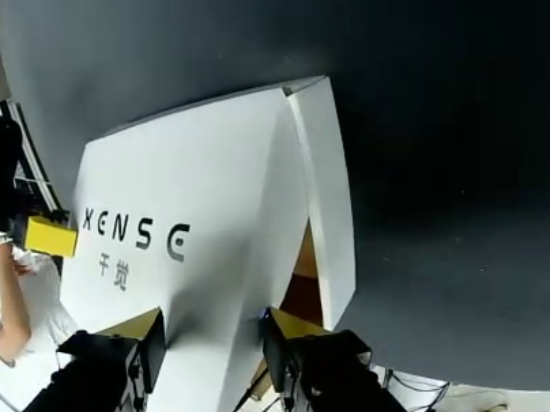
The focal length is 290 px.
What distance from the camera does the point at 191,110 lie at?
0.125 meters

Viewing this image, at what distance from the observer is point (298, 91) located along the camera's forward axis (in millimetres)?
110

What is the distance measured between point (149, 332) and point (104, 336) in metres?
0.015

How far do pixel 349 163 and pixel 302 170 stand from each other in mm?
48

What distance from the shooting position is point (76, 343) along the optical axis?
0.197 ft

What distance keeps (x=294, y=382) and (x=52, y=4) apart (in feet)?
1.461

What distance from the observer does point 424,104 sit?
0.115 meters

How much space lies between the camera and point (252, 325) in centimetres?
9.9

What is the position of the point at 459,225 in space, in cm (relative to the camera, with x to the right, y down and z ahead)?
(9.9, 0.9, 12.9)

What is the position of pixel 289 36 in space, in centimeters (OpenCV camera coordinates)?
(1.1, -8.9, 13.2)

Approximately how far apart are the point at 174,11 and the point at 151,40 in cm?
3.5

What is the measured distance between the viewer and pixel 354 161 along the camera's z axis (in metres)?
0.148

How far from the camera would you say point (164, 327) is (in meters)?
0.099

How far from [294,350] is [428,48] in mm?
130

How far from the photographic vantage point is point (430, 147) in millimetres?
122

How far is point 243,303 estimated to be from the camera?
92 millimetres

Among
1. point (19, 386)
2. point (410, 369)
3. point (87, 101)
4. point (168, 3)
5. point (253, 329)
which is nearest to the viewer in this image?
point (253, 329)

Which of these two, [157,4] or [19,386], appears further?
[19,386]

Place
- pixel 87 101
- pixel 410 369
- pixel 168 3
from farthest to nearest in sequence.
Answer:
1. pixel 87 101
2. pixel 410 369
3. pixel 168 3

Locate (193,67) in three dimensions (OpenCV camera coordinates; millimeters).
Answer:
(-51, -95, 173)

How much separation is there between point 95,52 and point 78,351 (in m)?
0.284

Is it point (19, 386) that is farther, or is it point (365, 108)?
point (19, 386)

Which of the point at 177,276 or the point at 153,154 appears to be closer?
the point at 177,276
